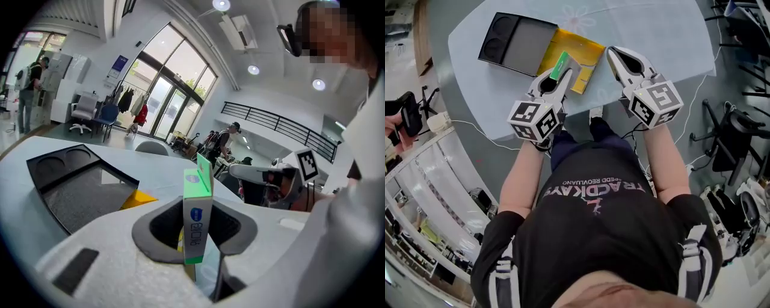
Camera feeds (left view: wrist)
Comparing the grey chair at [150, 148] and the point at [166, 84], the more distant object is the point at [166, 84].
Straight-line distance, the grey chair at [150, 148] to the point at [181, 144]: 3.1 meters.
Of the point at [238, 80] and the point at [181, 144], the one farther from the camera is the point at [238, 80].
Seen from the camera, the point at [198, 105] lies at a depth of 4.3 meters.
